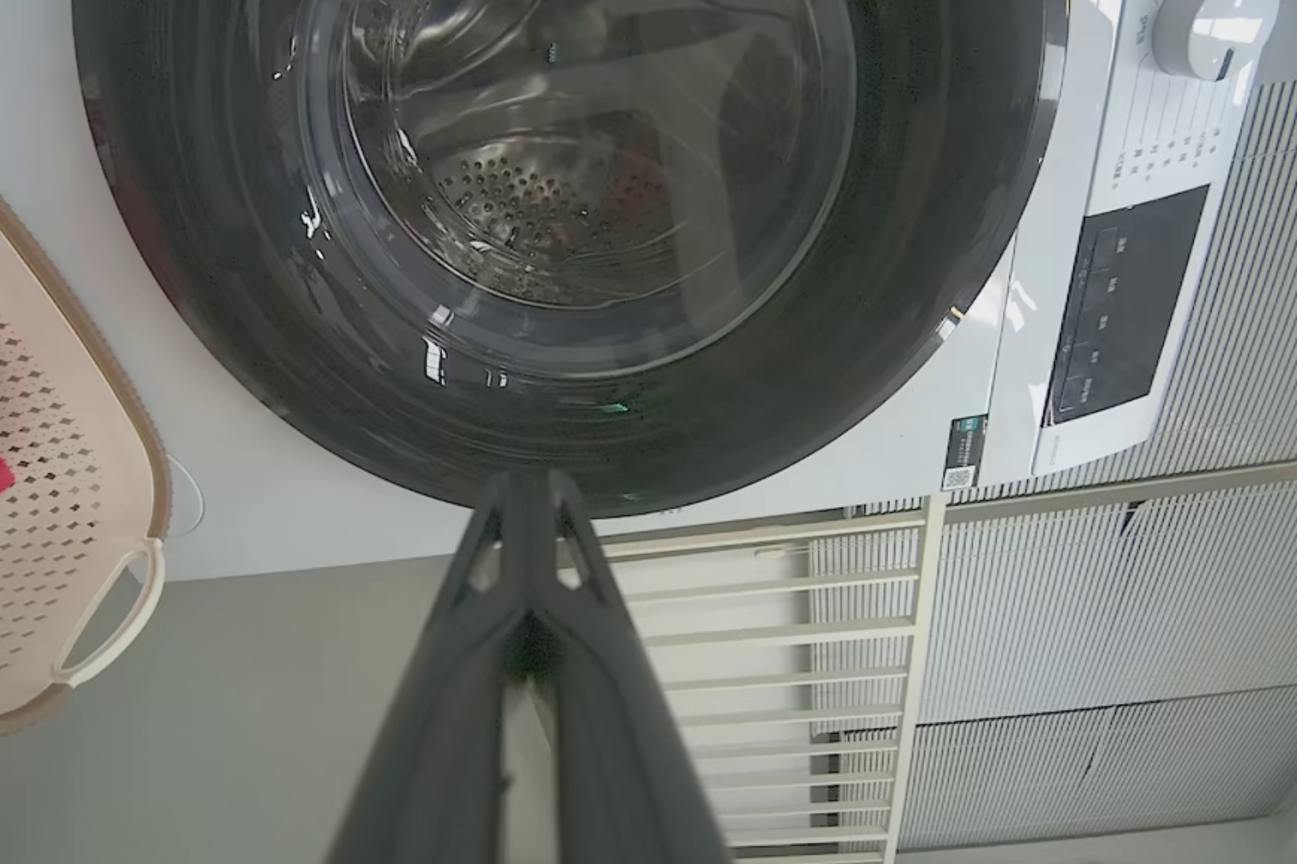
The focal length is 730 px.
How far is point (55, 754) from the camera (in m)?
0.55
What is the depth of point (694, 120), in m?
0.42
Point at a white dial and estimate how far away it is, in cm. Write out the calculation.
Position in the image: (1217, 14)
Endpoints: (1160, 9), (1269, 30)
Span in pixels = sqrt((1269 - 1160)^2 + (30 - 9)^2) = 111 px
True span: about 4.8 cm
Depth = focal length * true span / span in pixels = 730 * 4.8 / 111 = 31.6 cm
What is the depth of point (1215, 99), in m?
0.36
